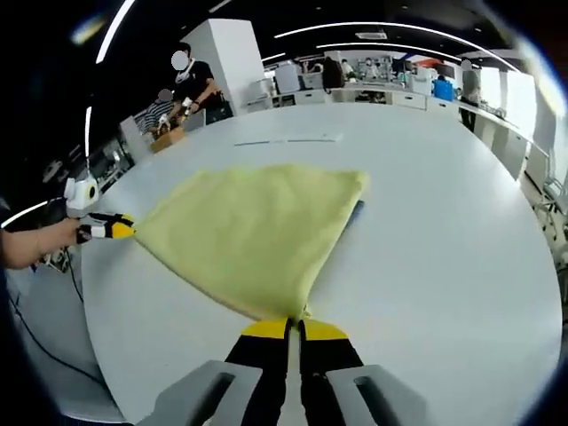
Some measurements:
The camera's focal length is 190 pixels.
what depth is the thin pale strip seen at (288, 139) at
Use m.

0.419 metres

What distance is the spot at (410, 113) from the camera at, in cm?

51.4 centimetres

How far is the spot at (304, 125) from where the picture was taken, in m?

0.497 metres

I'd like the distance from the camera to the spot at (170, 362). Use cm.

10.6 centimetres

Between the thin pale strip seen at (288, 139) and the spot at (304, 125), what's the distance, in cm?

12.9 centimetres

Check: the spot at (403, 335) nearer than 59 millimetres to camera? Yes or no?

no

